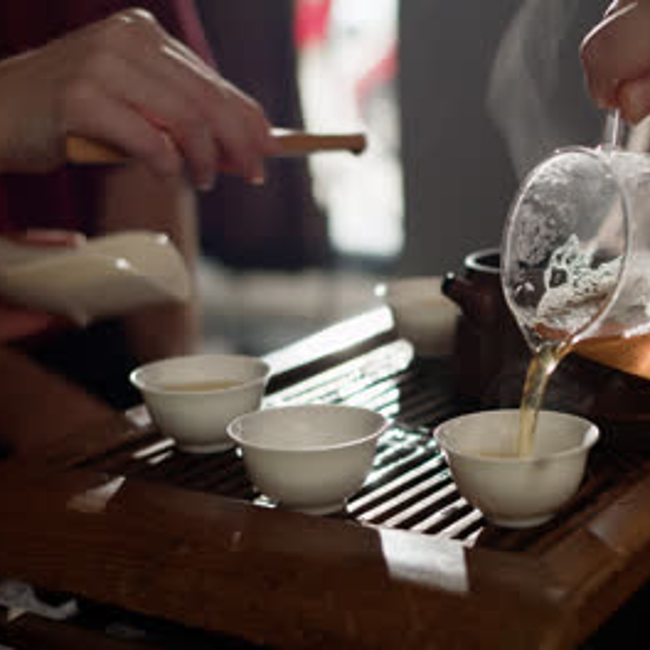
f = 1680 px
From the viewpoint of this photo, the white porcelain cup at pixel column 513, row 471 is 63.5 cm away.
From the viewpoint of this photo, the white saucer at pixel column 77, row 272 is 89.2 cm away.
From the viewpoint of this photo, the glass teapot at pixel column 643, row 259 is 67.2 cm away.
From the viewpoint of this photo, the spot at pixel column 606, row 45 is 71.4 cm away.
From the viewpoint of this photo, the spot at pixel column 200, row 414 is 72.3 cm away.
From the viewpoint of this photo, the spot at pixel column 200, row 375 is 78.6 cm away.
